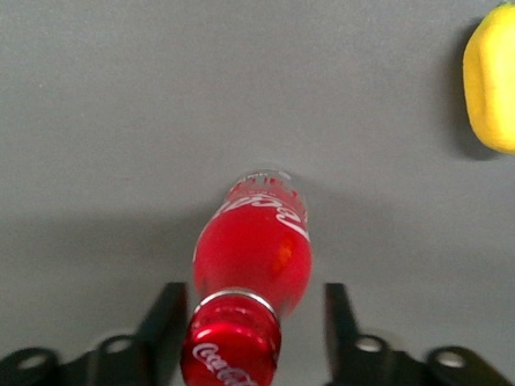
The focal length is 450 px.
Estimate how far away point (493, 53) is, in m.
0.258
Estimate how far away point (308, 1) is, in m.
0.289
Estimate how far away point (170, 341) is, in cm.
13.4
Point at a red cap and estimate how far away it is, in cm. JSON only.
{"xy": [232, 342], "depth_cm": 12.1}
